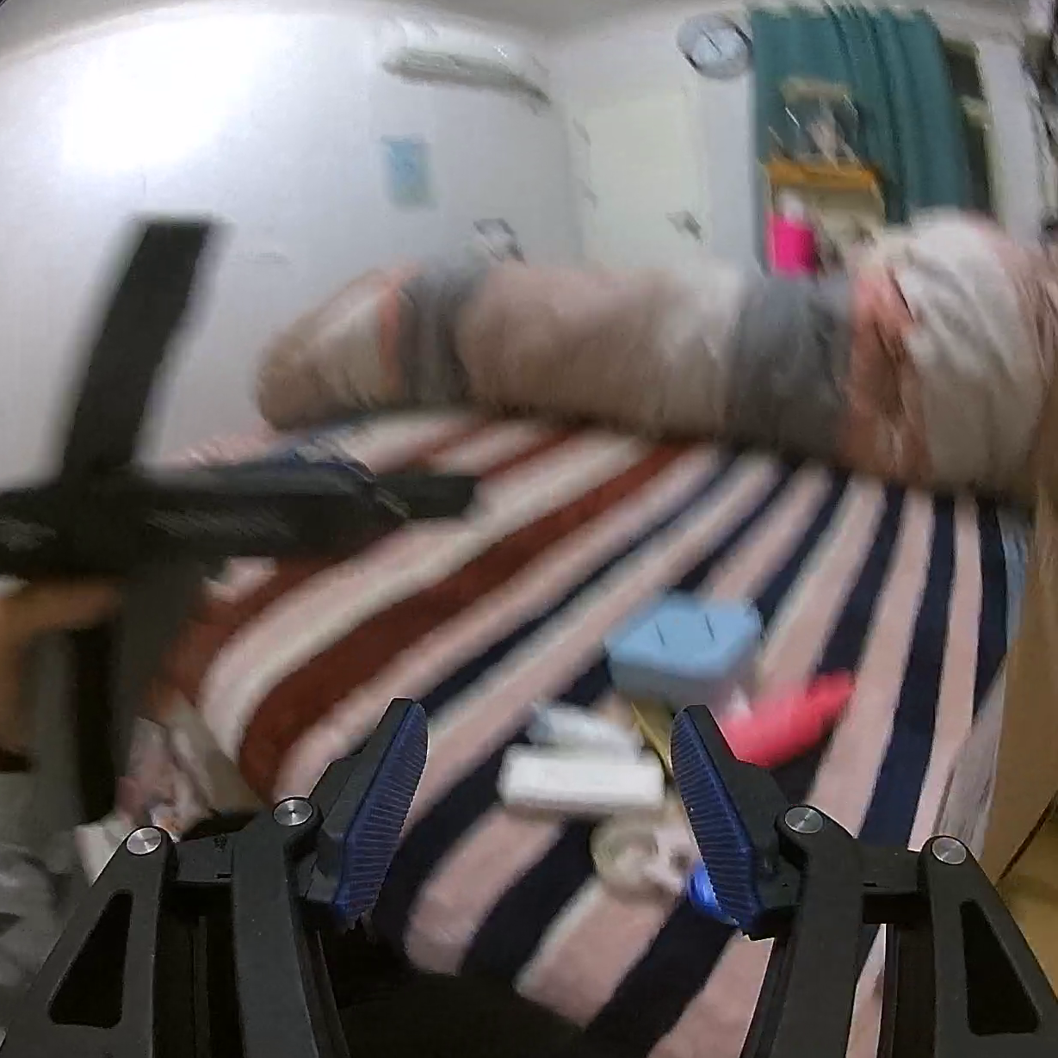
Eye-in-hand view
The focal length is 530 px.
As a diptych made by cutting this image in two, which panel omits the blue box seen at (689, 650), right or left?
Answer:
left
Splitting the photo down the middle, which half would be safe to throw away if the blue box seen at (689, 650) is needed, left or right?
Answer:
left
